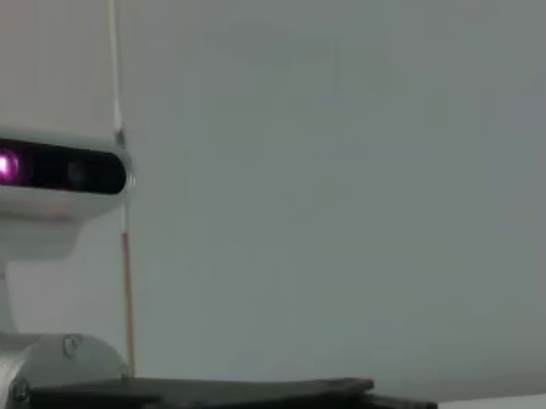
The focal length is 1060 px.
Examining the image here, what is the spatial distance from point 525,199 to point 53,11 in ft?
1.139

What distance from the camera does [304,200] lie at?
2.433 ft

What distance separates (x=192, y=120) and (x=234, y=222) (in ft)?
0.253

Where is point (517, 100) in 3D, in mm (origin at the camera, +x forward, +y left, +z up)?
(739, -169, 72)

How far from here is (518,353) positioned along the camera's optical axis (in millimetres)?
804

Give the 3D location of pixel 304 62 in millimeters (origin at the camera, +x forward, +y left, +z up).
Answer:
(712, -21, 93)

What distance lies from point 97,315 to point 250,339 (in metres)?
0.110

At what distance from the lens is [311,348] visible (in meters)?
0.779

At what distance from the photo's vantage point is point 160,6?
0.690 m

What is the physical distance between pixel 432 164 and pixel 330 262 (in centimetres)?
10.0

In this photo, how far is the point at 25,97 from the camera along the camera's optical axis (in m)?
0.698

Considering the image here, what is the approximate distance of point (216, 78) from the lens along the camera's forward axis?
0.708m

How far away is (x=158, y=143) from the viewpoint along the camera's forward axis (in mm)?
717

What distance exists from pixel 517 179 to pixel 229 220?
0.682ft

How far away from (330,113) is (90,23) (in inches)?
6.51

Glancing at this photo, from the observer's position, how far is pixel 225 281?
2.471 ft

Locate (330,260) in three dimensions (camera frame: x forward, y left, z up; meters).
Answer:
(0.759, -0.041, -0.040)

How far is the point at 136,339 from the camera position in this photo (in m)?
0.758
